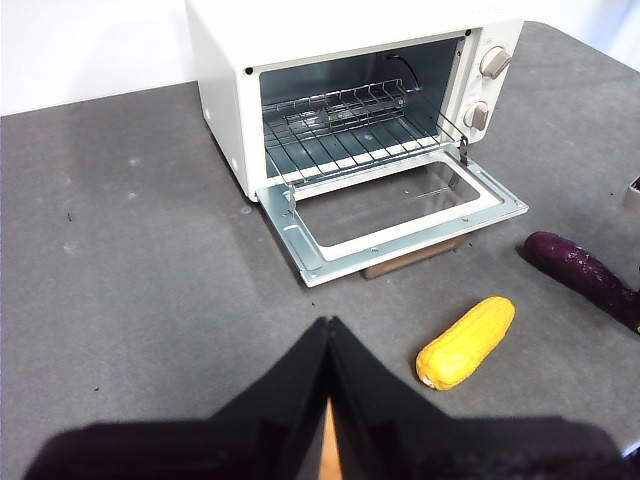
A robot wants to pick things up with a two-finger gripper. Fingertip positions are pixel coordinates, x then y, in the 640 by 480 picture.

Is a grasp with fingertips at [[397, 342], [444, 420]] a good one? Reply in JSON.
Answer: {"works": false, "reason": "slips"}

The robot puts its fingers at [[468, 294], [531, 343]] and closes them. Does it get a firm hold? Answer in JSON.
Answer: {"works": false, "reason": "off_balance"}

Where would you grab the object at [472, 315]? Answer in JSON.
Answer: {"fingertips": [[443, 326], [492, 370]]}

